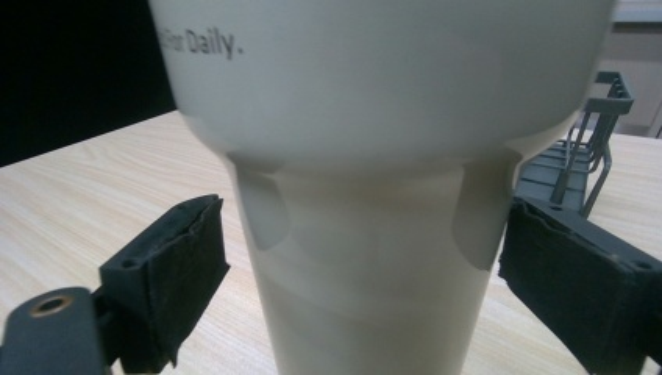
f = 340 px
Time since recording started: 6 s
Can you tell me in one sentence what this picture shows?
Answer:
A pale grey tumbler-like cup stands between two dark gripper fingers above a light wood-grain table, with a grey rack-like item behind it on the right.
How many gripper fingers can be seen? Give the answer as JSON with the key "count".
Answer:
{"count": 2}
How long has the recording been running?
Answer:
The recording has been running for 6 seconds.
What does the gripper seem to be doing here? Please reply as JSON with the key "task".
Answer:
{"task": "gripping or getting ready to grip a pale cup"}
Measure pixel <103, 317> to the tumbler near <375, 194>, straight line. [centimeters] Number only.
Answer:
5.4
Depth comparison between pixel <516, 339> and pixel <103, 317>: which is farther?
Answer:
pixel <516, 339>
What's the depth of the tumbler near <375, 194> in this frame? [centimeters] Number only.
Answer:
5.7
